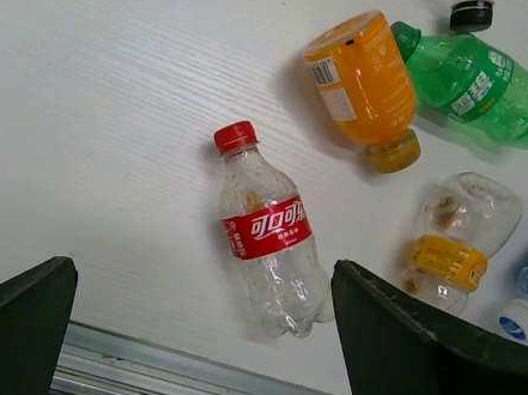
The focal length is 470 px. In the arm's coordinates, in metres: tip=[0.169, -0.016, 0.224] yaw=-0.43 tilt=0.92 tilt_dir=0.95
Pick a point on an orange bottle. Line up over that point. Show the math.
Orange bottle: pixel (356, 65)
Going straight down, the gripper lands at: (145, 241)
Gap right in the image: about 0.138 m
Gap up in the image: about 0.124 m
Image right, in the arm's axes = (cos(yaw), sin(yaw)) = (cos(-0.43), sin(-0.43)) = (0.909, -0.417)
Image up, in the arm's axes = (-sin(yaw), cos(yaw)) = (0.417, 0.909)
Move = gap right * image right + gap up * image up = 0.138 * (0.909, -0.417) + 0.124 * (0.417, 0.909) = (0.177, 0.055) m
New position = tip + move = (0.169, -0.016) + (0.177, 0.055) = (0.346, 0.039) m
Distance to move = sqrt(0.177^2 + 0.055^2) = 0.185 m
Lined up before the move (within 0.02 m)? 0.185 >= 0.02, so no
